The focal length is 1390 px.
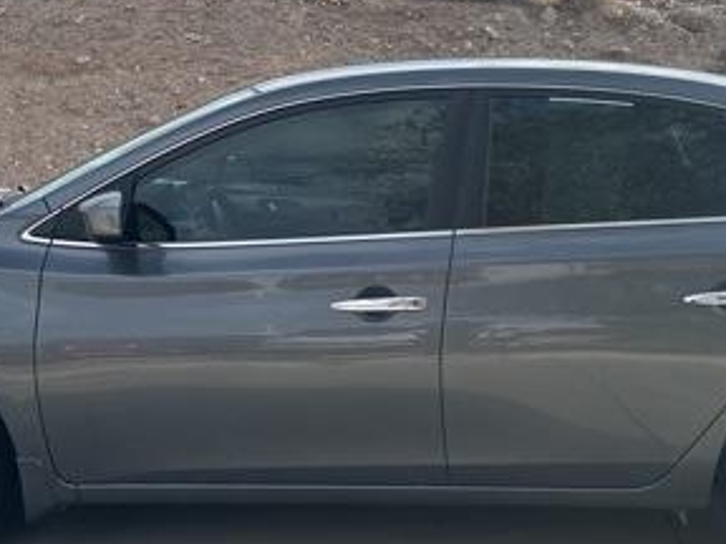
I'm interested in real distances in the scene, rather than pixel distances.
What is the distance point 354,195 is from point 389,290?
15.1 inches

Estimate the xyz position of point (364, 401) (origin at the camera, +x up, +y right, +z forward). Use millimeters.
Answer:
(-427, 5, 4554)

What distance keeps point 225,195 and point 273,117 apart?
0.31 meters

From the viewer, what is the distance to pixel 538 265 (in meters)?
4.52

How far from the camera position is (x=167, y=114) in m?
15.6

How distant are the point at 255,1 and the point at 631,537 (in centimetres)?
1499

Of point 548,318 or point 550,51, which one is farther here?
point 550,51

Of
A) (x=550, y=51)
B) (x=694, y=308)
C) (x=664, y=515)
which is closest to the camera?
(x=694, y=308)

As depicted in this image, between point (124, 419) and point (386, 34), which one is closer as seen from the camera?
point (124, 419)

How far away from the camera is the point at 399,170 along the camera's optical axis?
4.72 meters

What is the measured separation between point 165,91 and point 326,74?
1150cm

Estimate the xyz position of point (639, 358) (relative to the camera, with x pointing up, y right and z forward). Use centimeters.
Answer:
(-28, 90, 449)

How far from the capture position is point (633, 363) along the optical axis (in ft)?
14.7

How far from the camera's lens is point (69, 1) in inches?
756

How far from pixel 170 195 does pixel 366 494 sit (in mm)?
1219

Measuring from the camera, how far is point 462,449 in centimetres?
459

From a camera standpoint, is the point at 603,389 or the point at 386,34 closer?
the point at 603,389

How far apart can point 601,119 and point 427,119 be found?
59 centimetres

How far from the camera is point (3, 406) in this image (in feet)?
15.5

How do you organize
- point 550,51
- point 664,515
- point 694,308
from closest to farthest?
point 694,308 → point 664,515 → point 550,51

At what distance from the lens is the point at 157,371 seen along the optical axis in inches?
182

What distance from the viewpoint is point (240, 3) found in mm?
19025

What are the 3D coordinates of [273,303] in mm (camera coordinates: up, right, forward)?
(-104, -292, 4569)
